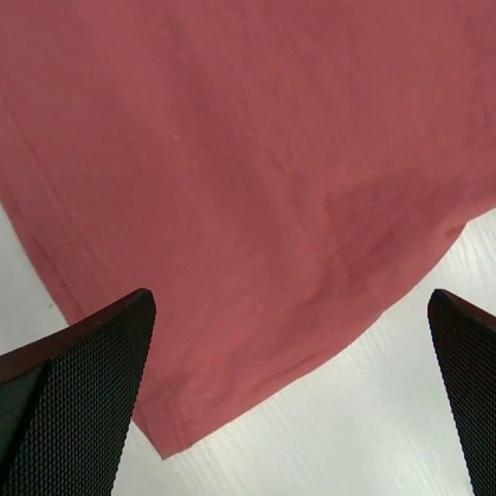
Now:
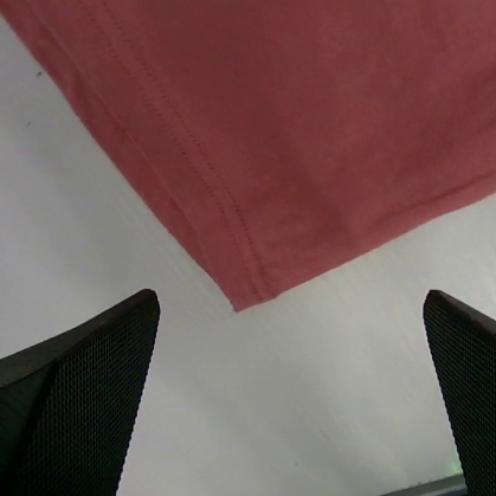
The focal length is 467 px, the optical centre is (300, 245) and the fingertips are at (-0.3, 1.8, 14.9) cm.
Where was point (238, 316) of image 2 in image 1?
[164, 463]
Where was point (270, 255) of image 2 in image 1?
[189, 414]
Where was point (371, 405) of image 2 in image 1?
out of view
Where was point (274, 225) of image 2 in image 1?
[192, 394]
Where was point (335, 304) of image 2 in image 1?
[232, 451]
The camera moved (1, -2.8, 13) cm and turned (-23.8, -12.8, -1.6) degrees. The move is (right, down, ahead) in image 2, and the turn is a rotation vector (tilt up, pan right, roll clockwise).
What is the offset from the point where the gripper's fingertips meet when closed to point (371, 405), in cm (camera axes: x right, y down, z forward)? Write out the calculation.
Same point in image 1: out of view, so can't triangulate
Depth by eye: about 24.7 cm
Right of the camera = (x - centre x) * depth / focal length = (371 - 300) * 24.7 / 467 = 3.8 cm
Down from the camera = (y - centre y) * depth / focal length = (405 - 245) * 24.7 / 467 = 8.5 cm
Offset = (right, down, depth) - fingertips = (3.8, 8.5, 24.7) - (-0.3, 1.8, 14.9) = (4.1, 6.7, 9.8) cm
Between the fingers? no
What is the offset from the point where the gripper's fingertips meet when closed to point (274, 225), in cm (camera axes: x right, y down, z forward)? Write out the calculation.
Same point in image 1: (192, 394)
Lens distortion: small
Without the rotation = (192, 394) rotated by (23.8, 12.8, 1.6) degrees = (301, 192)
Parallax in y = 192 - 225 = -33 px
Pixels from centre = 192 - 245 = -53 px
Depth = (focal length * move down - pixels from centre * move ahead) / parallax = (467 * (-2.8) - (-53) * 13) / (-33) = (-1307.6 - (-689)) / (-33) = -618.6 / (-33) = 18.7 cm
Right of the camera = (x - centre x) * depth / focal length = (274 - 300) * 18.7 / 467 = -1.0 cm
Down from the camera = (y - centre y) * depth / focal length = (225 - 245) * 18.7 / 467 = -0.8 cm
Offset = (right, down, depth) - fingertips = (-1.0, -0.8, 18.7) - (-0.3, 1.8, 14.9) = (-0.7, -2.6, 3.8) cm
Between the fingers? no
